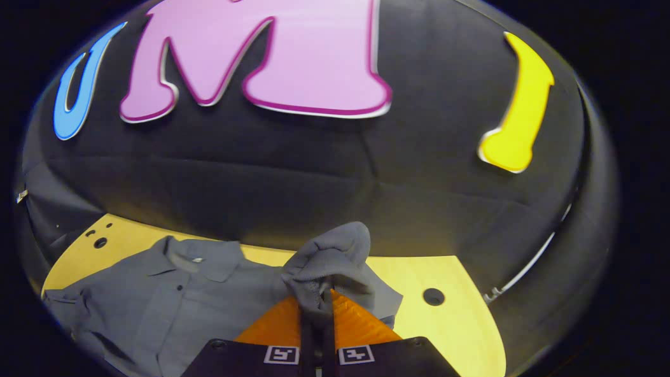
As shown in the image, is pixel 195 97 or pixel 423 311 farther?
pixel 423 311

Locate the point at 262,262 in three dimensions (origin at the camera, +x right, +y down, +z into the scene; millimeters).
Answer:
(-148, 172, 376)

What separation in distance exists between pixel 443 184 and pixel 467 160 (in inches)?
2.35

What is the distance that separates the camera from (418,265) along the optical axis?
1.376 ft

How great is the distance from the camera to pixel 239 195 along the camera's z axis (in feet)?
0.951

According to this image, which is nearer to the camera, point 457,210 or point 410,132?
point 410,132

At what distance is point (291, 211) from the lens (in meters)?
0.320

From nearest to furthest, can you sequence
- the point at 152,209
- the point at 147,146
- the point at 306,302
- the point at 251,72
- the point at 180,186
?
the point at 306,302 → the point at 251,72 → the point at 147,146 → the point at 180,186 → the point at 152,209

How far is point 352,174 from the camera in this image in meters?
0.275

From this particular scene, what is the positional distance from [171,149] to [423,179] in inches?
14.70

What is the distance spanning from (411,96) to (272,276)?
38.2 centimetres

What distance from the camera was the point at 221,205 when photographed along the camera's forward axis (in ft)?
0.997

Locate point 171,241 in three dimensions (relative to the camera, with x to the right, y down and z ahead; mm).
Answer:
(-361, 127, 330)

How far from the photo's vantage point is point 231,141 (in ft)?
0.740

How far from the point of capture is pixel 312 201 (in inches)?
12.04

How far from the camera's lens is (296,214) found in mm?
326

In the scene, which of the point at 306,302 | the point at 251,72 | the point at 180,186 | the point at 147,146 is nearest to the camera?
the point at 306,302

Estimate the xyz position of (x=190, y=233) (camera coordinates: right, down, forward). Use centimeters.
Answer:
(-32.6, 11.1, 36.7)

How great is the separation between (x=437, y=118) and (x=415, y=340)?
0.841 ft

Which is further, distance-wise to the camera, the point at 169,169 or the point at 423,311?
the point at 423,311

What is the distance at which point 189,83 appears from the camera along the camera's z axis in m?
0.160

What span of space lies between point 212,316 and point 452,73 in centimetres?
51.7

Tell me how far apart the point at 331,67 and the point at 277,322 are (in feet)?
0.807
